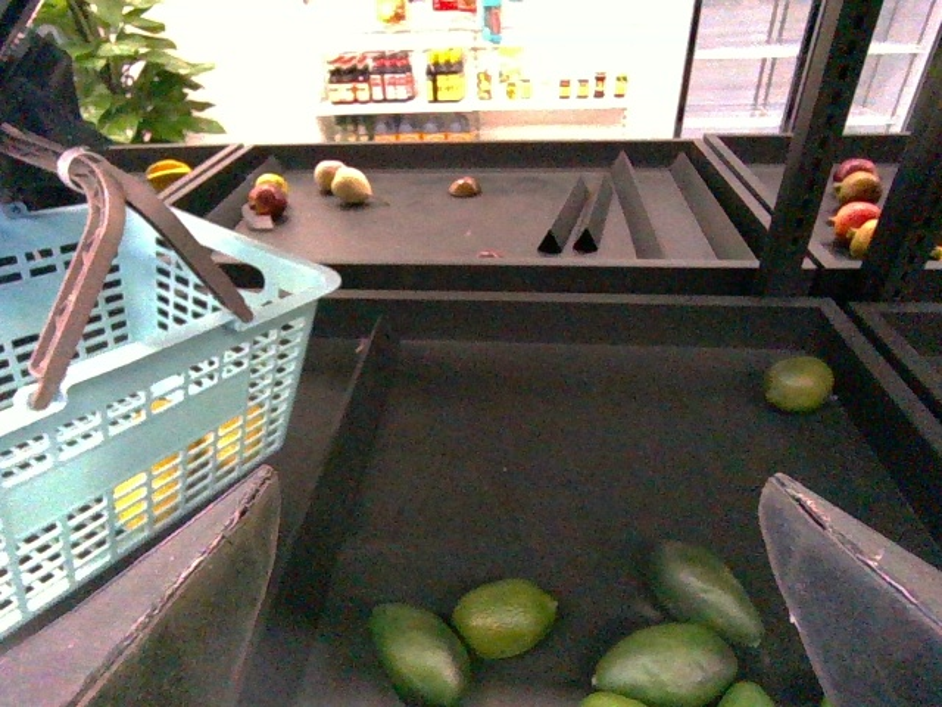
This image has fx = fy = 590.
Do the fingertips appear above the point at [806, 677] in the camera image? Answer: yes
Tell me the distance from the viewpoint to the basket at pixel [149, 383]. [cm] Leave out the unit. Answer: 35.8
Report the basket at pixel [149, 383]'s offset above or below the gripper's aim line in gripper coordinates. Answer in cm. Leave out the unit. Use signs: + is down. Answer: 12.2
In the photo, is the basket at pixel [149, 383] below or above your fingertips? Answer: above
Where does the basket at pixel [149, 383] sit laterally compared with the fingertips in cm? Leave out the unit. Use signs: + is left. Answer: 20.7
